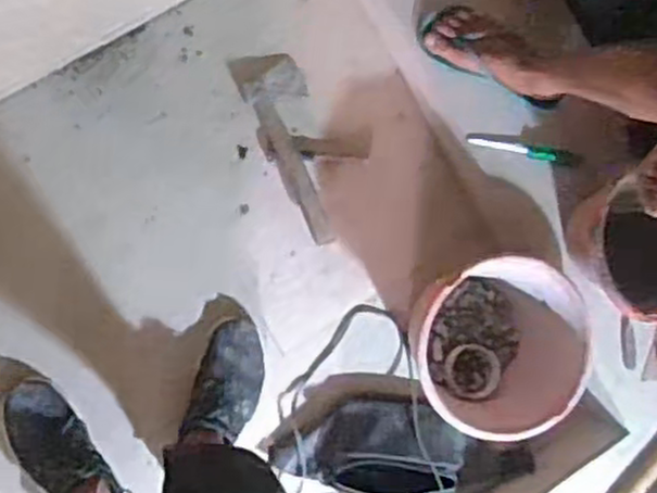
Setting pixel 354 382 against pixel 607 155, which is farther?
pixel 354 382

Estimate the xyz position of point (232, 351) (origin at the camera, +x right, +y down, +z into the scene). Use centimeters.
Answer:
(-15.5, 16.9, 131.8)

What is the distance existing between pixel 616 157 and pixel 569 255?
0.178 metres

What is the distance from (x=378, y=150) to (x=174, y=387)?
1.727ft

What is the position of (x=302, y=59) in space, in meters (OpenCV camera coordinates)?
(-0.044, -0.318, 1.365)

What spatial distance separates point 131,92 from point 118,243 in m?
0.254

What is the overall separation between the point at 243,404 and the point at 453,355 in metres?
0.369

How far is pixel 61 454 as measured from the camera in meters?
1.260

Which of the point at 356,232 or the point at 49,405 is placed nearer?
the point at 49,405

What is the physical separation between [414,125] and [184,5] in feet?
1.446

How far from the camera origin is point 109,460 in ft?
4.176

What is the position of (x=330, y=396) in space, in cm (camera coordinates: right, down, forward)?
(0.3, 25.1, 137.8)

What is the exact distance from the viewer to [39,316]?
4.149ft

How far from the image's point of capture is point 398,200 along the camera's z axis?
1.427 m

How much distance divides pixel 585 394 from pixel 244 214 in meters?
0.641

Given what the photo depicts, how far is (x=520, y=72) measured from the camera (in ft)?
4.298

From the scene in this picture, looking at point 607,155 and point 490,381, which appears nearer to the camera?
point 607,155

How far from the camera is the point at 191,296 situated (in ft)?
4.478

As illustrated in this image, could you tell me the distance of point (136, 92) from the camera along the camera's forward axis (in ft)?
4.366

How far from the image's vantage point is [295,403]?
1.378 metres

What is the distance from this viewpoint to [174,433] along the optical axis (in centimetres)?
129.5
